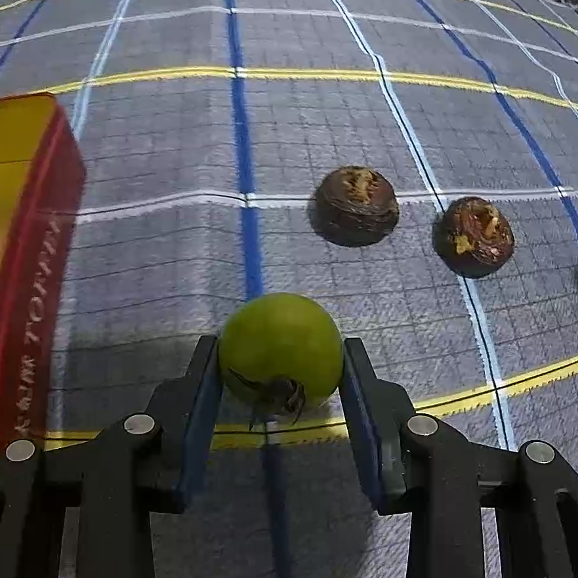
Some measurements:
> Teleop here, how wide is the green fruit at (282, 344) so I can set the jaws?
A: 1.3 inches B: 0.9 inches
A
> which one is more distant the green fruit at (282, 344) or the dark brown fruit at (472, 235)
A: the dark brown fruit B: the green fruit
A
